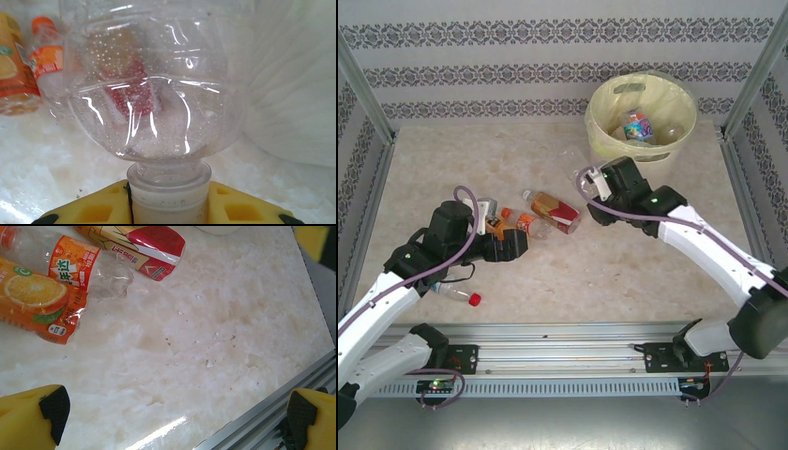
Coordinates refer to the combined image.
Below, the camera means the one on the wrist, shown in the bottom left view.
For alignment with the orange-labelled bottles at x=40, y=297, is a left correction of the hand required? yes
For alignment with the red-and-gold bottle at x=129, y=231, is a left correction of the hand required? yes
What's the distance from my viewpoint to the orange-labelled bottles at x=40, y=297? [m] It's roughly 0.201 m from the lens.
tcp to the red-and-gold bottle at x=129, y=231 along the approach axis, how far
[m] Roughly 0.217 m.
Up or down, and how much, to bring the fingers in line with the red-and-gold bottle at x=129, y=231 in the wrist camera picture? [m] That's 0.047 m up, gripper frame.
